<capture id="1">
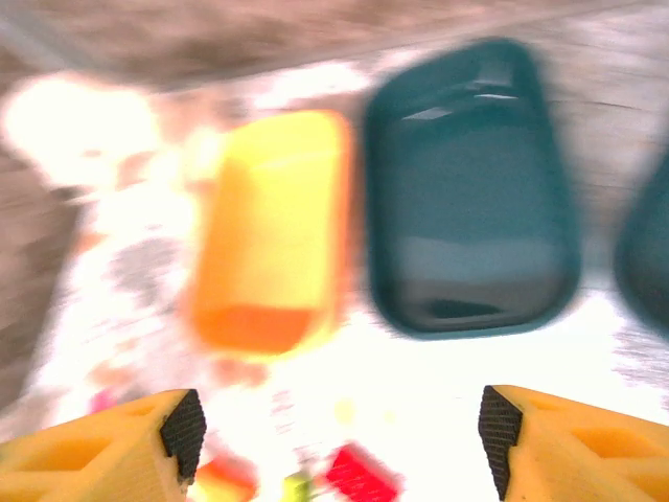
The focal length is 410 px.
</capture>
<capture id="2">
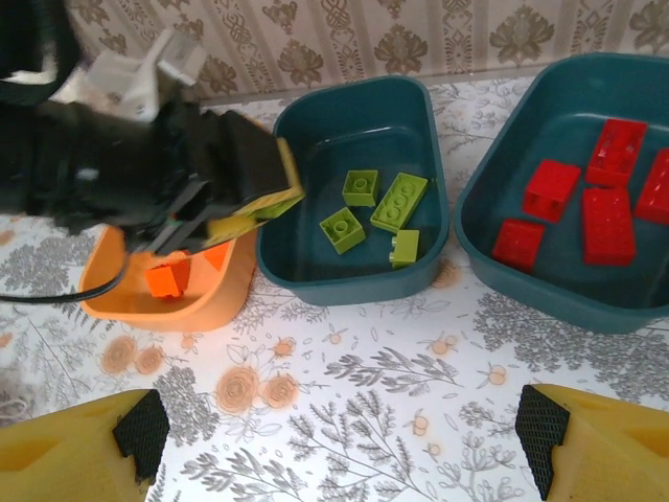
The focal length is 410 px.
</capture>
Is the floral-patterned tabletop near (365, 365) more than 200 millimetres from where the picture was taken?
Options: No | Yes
Yes
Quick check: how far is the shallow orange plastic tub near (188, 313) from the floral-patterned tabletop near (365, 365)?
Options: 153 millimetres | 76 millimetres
153 millimetres
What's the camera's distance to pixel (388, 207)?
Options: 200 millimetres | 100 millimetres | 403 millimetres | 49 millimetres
403 millimetres
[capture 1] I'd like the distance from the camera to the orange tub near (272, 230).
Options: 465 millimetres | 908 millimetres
465 millimetres
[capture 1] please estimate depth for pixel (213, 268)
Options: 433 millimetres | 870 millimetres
433 millimetres
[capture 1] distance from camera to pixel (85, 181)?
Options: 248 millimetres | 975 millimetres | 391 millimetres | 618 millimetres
391 millimetres
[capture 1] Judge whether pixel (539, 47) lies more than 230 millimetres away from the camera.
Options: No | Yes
Yes
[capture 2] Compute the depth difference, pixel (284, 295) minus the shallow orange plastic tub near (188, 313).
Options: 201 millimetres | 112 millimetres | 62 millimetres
62 millimetres
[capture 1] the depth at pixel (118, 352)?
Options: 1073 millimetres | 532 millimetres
532 millimetres
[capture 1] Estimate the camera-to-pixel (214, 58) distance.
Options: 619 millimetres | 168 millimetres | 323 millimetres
619 millimetres
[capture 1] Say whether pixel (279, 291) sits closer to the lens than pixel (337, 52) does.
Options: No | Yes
Yes
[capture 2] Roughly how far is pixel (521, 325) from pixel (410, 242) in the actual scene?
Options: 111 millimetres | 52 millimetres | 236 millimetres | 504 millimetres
111 millimetres
